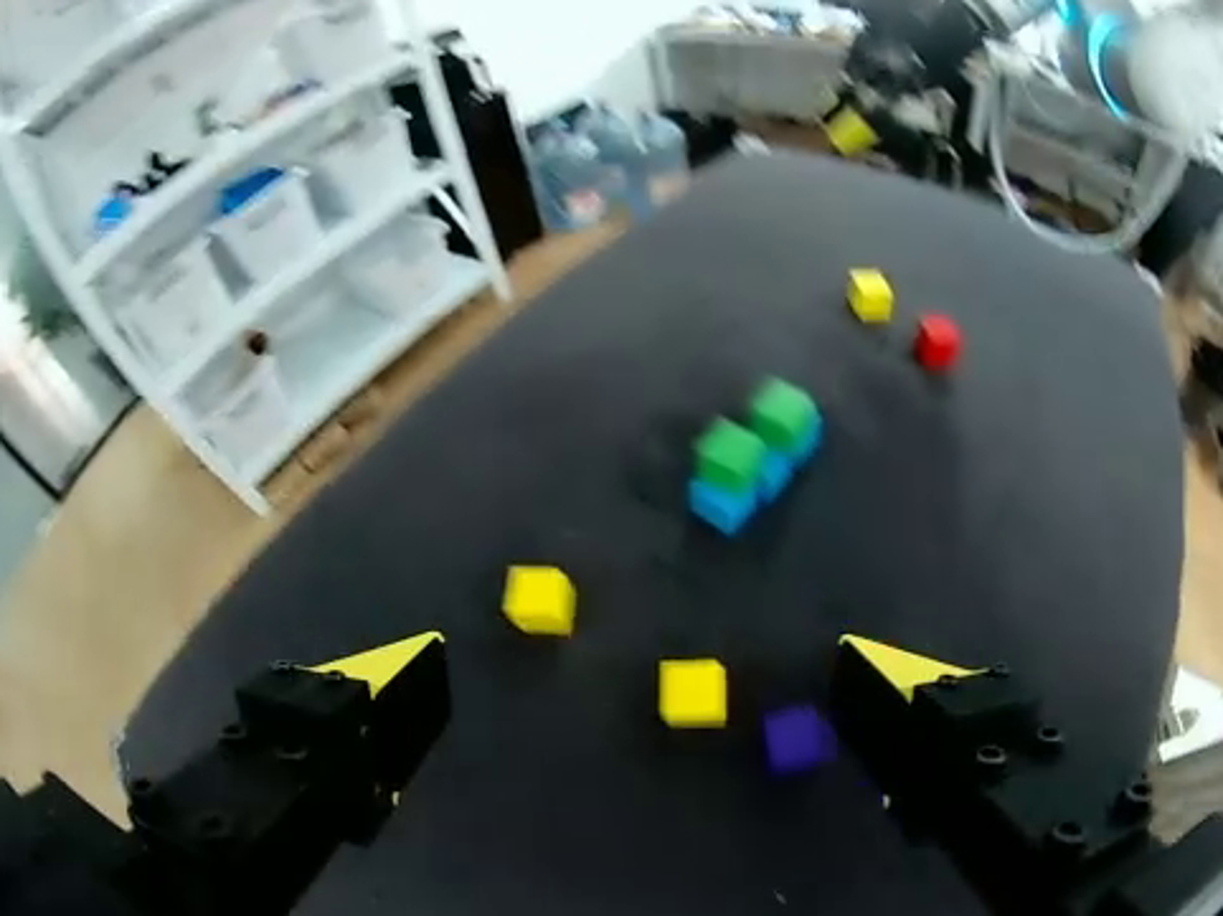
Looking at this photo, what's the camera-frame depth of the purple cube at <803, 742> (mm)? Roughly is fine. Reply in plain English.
The distance from the camera to the purple cube at <803, 742> is 232 mm.
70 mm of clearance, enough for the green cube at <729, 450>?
yes
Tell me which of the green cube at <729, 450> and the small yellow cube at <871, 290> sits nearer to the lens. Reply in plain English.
The green cube at <729, 450> and the small yellow cube at <871, 290> differ in depth, and the closer of them is the green cube.
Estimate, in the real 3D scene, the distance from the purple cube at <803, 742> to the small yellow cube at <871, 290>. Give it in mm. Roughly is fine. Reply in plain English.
The distance of the purple cube at <803, 742> from the small yellow cube at <871, 290> is about 384 mm.
